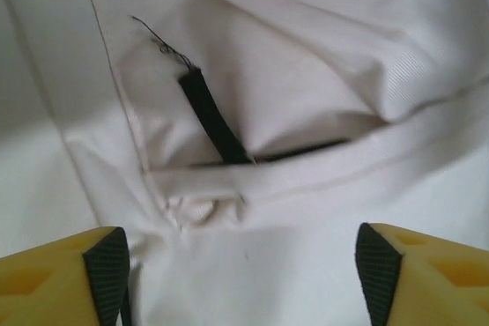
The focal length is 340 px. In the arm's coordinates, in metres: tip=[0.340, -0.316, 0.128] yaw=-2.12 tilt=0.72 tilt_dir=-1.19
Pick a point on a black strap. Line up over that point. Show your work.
Black strap: pixel (211, 119)
Where the gripper would land: (169, 206)
Error right in the picture ≈ 0.014 m
Error up in the picture ≈ 0.038 m
Picture right, in the arm's axes = (cos(yaw), sin(yaw)) = (cos(-2.12), sin(-2.12)) = (-0.522, -0.853)
Picture up, in the arm's axes = (-sin(yaw), cos(yaw)) = (0.853, -0.522)
Move = error right × picture right + error up × picture up = 0.014 × (-0.522, -0.853) + 0.038 × (0.853, -0.522) = (0.025, -0.032) m
New position = tip + move = (0.340, -0.316) + (0.025, -0.032) = (0.365, -0.348) m
Distance to move = √(0.025² + (-0.032)²) = 0.041 m
Already lined up (within 0.02 m)? 0.041 ≥ 0.02, so no
